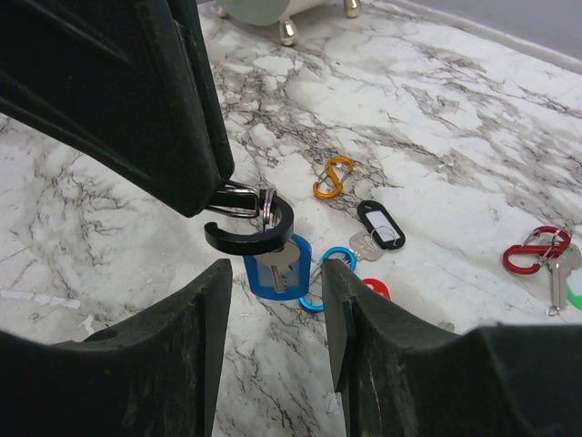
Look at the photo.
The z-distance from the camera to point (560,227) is 25.6 cm.
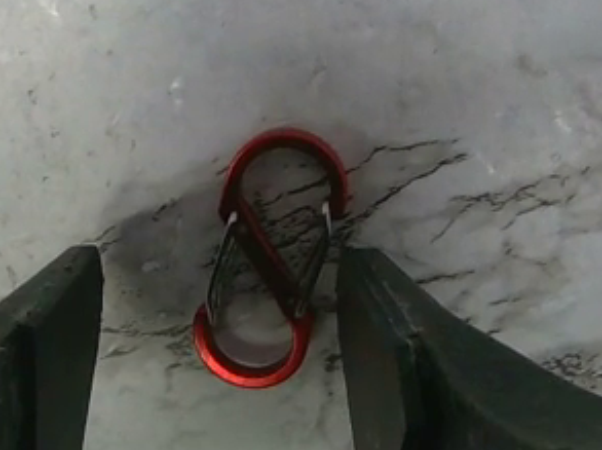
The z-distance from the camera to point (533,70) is 13.9 cm.
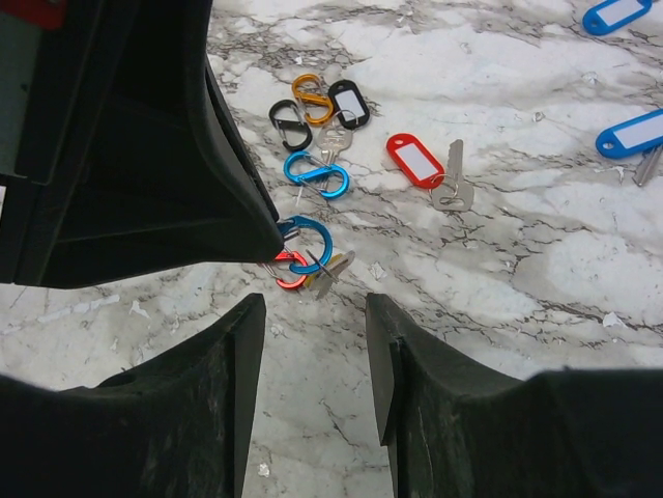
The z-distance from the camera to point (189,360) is 8.5 cm.
